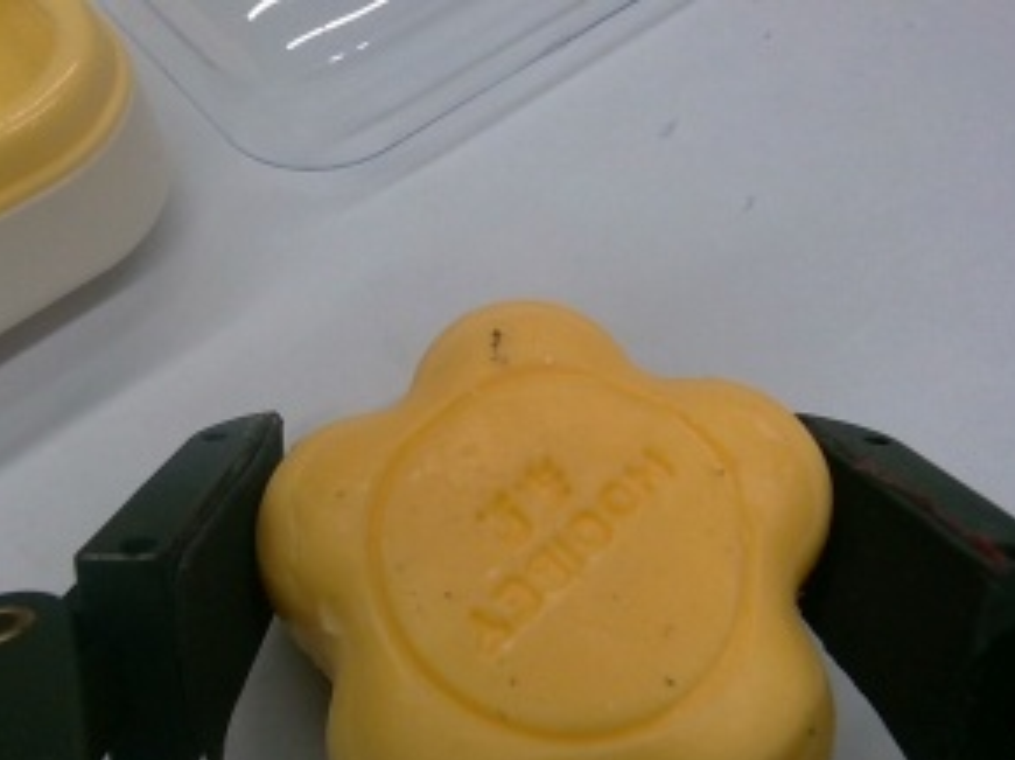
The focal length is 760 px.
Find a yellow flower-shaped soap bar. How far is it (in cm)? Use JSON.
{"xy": [544, 534], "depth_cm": 6.5}
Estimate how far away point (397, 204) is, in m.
0.14
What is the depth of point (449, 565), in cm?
6.4
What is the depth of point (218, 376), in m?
0.12
